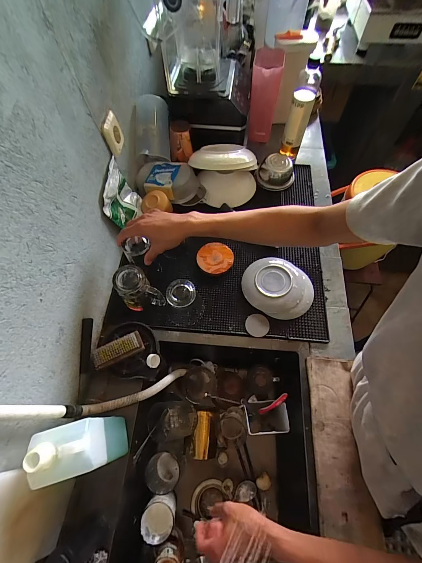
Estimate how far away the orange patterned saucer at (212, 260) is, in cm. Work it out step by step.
Endpoints: (196, 258), (234, 258)
True span ≈ 10.4 cm
Span in pixels = 234 - 196 = 38 px
Focal length ≈ 260 px
Distance = focal length * true span / span in pixels = 260 * 10.4 / 38 = 71.2 cm
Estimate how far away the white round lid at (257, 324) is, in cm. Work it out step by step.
Endpoints: (244, 326), (270, 326)
True span ≈ 6.1 cm
Span in pixels = 270 - 244 = 26 px
Distance = focal length * true span / span in pixels = 260 * 6.1 / 26 = 61.0 cm
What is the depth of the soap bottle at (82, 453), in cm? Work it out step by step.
Endpoints: (22, 466), (126, 431)
True span ≈ 17.8 cm
Span in pixels = sqrt((126 - 22)^2 + (466 - 431)^2) = 110 px
Distance = focal length * true span / span in pixels = 260 * 17.8 / 110 = 42.1 cm
